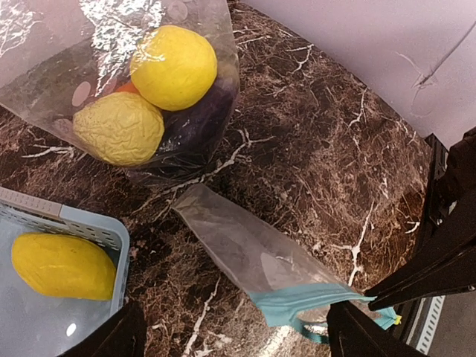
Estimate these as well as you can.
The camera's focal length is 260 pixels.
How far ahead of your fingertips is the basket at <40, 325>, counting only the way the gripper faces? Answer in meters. 0.043 meters
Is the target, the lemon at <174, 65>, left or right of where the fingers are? left
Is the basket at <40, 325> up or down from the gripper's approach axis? down
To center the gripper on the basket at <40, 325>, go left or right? left
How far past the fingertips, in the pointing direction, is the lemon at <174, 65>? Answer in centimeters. 13.8 centimeters
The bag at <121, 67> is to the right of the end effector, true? no
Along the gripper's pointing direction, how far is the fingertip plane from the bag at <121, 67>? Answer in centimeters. 9.9 centimeters
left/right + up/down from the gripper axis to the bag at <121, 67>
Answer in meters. left by 0.075 meters / up by 0.095 meters
